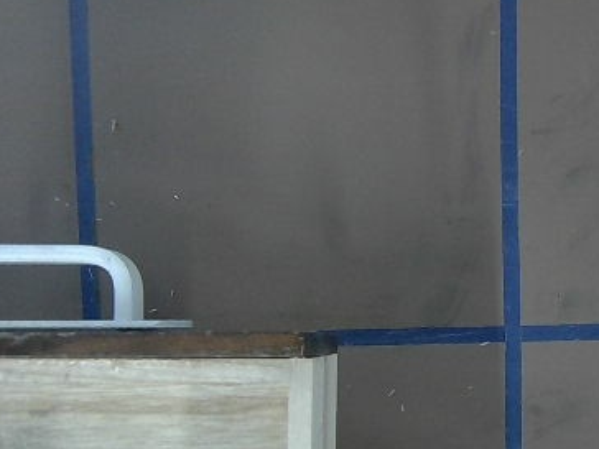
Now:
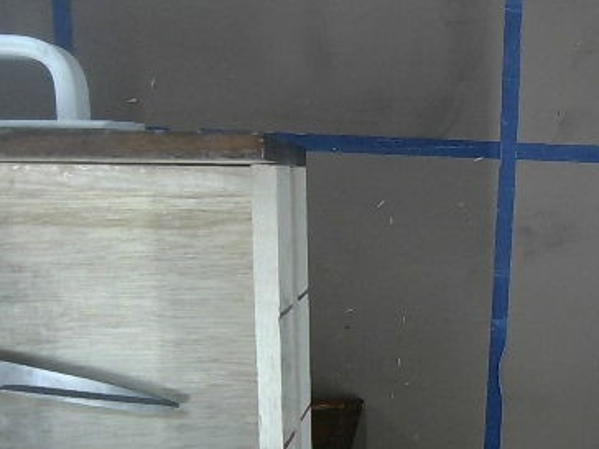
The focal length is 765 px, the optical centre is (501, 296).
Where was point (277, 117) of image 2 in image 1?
[290, 317]
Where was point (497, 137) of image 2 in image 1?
[501, 322]
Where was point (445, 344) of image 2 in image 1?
out of view
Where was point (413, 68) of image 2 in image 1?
[418, 263]
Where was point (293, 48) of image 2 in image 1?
[305, 252]
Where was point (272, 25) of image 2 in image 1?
[284, 233]
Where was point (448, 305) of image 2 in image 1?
out of view
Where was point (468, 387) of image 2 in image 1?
out of view
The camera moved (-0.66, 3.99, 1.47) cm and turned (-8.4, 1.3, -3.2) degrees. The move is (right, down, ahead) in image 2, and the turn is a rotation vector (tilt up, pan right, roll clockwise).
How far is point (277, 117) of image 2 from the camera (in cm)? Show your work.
Match in image 1: (290, 317)
Lens distortion: small
With the camera's turn undone = (290, 317) rotated by (8.4, -1.3, 3.2) degrees = (272, 192)
Parallax in y = 192 - 117 = 75 px
Pixels from centre = 192 - 296 = -104 px
Depth = (focal length × move down - pixels from centre × move ahead) / parallax = (765 × 3.99 - (-104) × 1.47) / 75 = (3052.35 - (-152.88)) / 75 = 3205.23 / 75 = 42.7 cm
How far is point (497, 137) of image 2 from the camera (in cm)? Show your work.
Match in image 1: (501, 322)
Lens distortion: small
With the camera's turn undone = (501, 322) rotated by (8.4, -1.3, 3.2) degrees = (485, 209)
Parallax in y = 209 - 137 = 72 px
Pixels from centre = 209 - 296 = -87 px
Depth = (focal length × move down - pixels from centre × move ahead) / parallax = (765 × 3.99 - (-87) × 1.47) / 72 = (3052.35 - (-127.89)) / 72 = 3180.24 / 72 = 44.2 cm
